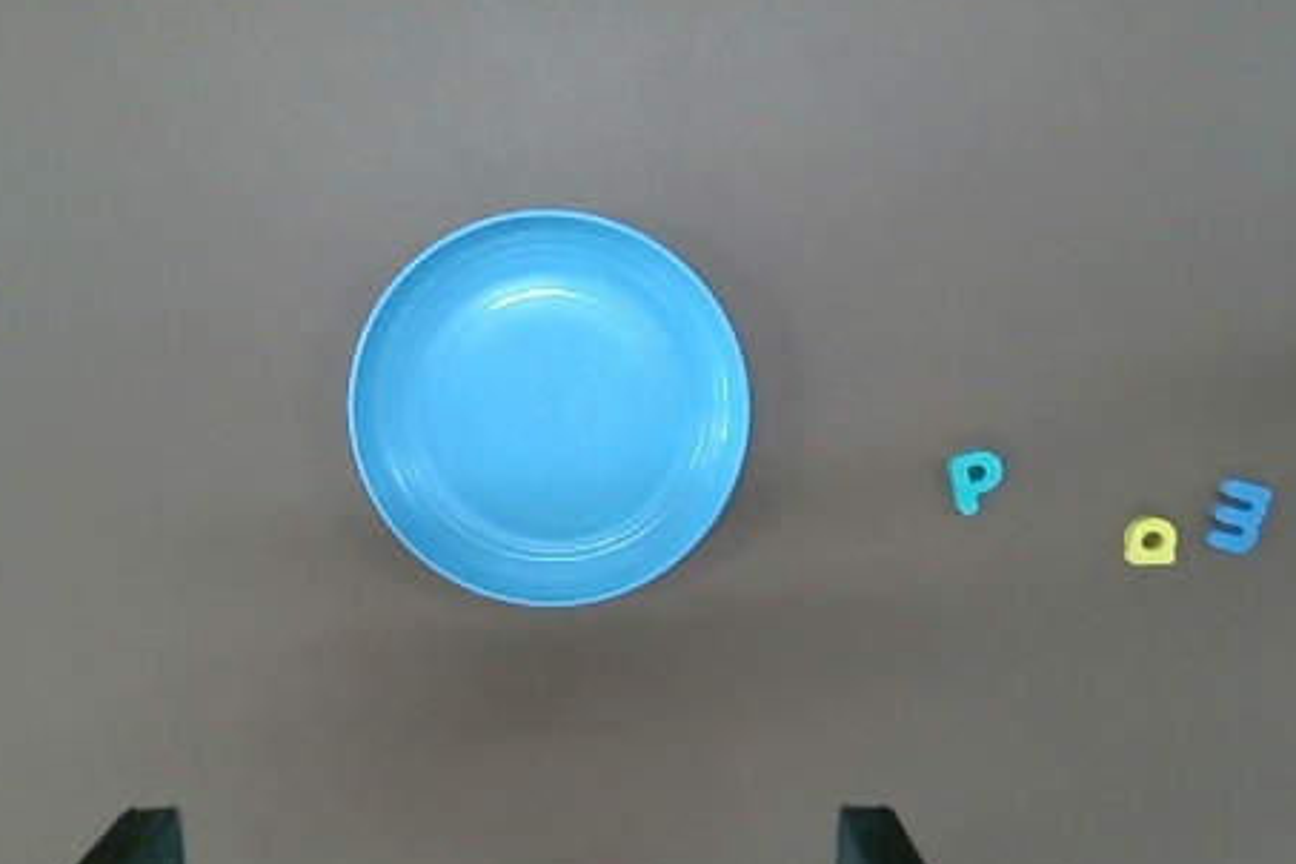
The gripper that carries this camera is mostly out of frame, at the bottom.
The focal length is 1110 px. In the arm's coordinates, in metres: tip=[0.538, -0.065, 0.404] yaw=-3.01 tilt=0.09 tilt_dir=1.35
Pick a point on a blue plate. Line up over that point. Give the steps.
Blue plate: at (547, 407)
Where the gripper would land: (589, 396)
Gap right in the picture ≈ -0.021 m
Gap up in the picture ≈ -0.005 m
Picture right, in the arm's axes = (cos(yaw), sin(yaw)) = (cos(-3.01), sin(-3.01)) = (-0.991, -0.131)
Picture up, in the arm's axes = (-sin(yaw), cos(yaw)) = (0.131, -0.991)
Move = gap right · picture right + gap up · picture up = -0.021 · (-0.991, -0.131) + (-0.005) · (0.131, -0.991) = (0.020, 0.008) m
Target = tip + move = (0.538, -0.065) + (0.020, 0.008) = (0.558, -0.057) m
Length of the move = √(0.020² + 0.008²) = 0.022 m
Lined up already (within 0.02 m)? 0.022 ≥ 0.02, so no
